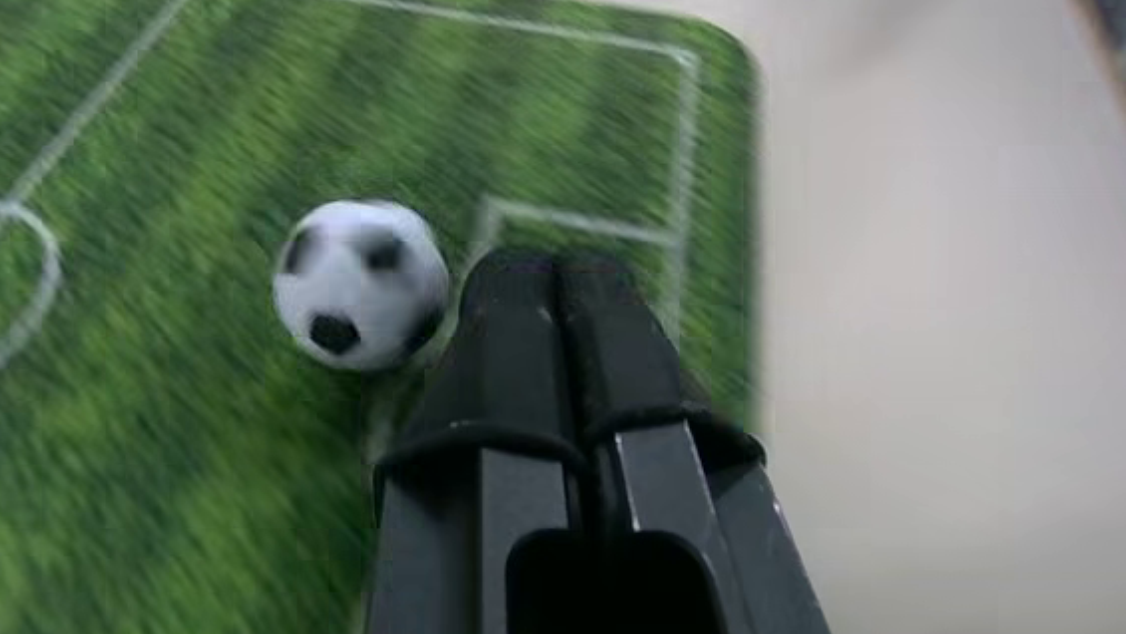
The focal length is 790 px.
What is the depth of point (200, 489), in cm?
9.8
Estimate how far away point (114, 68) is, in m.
0.15
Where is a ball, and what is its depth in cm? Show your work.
Position in the image: (361, 272)
Edge pixels: (274, 286), (449, 286)
Size in pixels = 449 - 274 = 175 px
Real size: about 2.3 cm
Distance from the camera = focal length * real size / size in pixels = 790 * 2.3 / 175 = 10.4 cm
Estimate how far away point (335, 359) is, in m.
0.10
